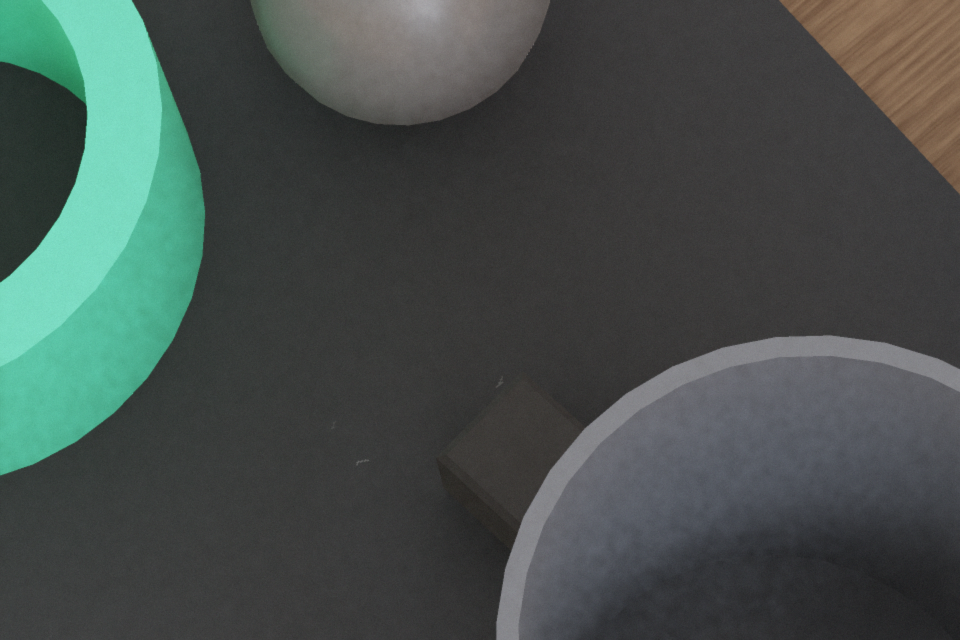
- what is distance of point (697, 344) to the camera
Measure in millimeters.
= 472
- What distance is point (418, 273) from the camera at? Measure in millimeters.
= 480
- distance camera point (786, 361)
Measure in millimeters.
= 352
- Length of the straight line joining point (195, 195) and point (566, 560)? Measure in millimeters.
= 132
- Checking: how far is point (837, 196) from my camera right now? Measure in millimeters.
= 480
- If you stretched a string from point (418, 273) straight to point (837, 196), how long would it be? Measure in millimeters.
= 81
- At what distance from the camera does point (149, 148) appear? Measure in millimeters.
= 439
